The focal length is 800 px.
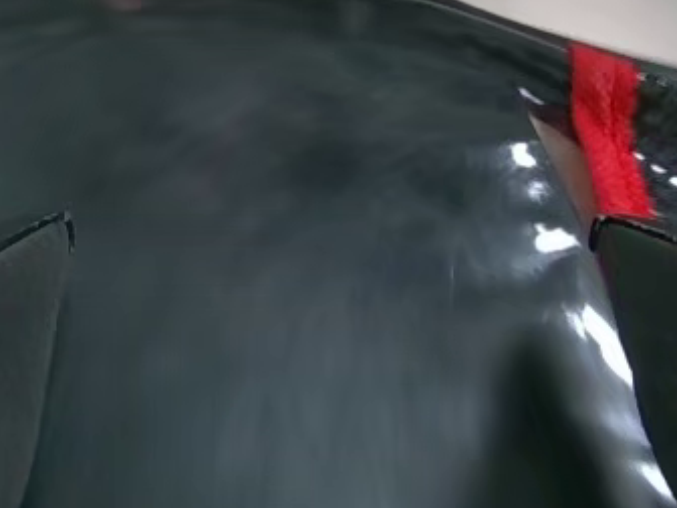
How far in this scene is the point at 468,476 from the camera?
0.345 feet

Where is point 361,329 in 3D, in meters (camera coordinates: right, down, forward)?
(0.003, 0.011, 0.116)

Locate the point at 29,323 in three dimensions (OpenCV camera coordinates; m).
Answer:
(-0.032, 0.007, 0.082)

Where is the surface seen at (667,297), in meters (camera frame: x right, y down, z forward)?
(0.036, 0.005, 0.090)

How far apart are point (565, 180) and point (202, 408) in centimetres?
7.7

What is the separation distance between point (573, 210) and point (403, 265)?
33 mm

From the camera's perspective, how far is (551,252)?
0.128 meters

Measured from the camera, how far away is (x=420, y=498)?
10.2cm

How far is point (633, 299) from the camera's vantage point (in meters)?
0.097

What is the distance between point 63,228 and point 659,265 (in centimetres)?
6.9

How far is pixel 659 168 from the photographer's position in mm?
138

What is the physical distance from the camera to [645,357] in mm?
95

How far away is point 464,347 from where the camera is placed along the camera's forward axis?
116mm

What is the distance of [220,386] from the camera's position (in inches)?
4.13

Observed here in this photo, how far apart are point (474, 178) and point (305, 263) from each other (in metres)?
0.033

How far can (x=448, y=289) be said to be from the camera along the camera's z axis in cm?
12.3

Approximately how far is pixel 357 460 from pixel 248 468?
14 millimetres
